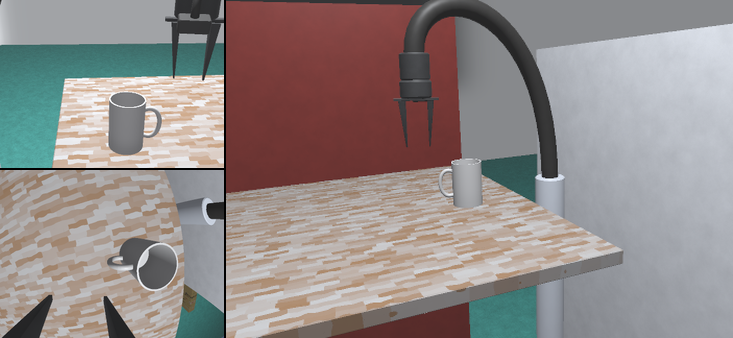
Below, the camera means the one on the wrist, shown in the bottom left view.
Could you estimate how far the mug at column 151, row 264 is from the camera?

267mm

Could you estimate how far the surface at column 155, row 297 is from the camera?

326mm

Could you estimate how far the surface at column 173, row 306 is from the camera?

348mm

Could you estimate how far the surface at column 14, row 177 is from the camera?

198mm

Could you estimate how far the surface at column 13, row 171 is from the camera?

192mm

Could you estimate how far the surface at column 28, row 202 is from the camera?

222mm

